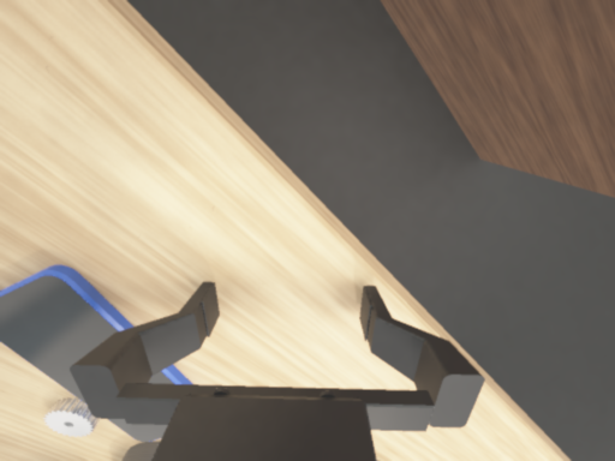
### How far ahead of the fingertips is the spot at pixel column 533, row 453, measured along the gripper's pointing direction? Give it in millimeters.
15

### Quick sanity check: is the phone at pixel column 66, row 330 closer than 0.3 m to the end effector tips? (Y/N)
Y

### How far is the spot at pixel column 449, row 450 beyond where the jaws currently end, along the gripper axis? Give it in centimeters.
1.3

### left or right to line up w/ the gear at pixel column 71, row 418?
left

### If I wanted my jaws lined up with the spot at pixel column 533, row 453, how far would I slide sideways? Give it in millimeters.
right by 203

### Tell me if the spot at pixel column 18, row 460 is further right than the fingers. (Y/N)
N

